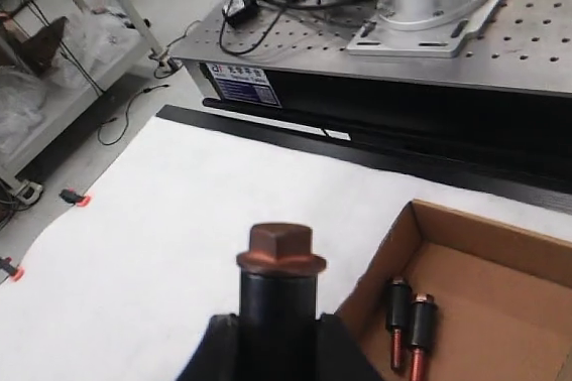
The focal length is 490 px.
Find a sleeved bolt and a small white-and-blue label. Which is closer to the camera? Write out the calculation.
Sleeved bolt: at (279, 248), depth ~ 10.8 cm
Small white-and-blue label: at (241, 79), depth ~ 67.1 cm
Comparison: 10.8 < 67.1
Closer to the camera: sleeved bolt
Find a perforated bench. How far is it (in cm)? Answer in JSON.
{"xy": [512, 45], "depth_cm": 44.3}
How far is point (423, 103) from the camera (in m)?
0.49
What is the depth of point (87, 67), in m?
2.27
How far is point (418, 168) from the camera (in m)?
0.47
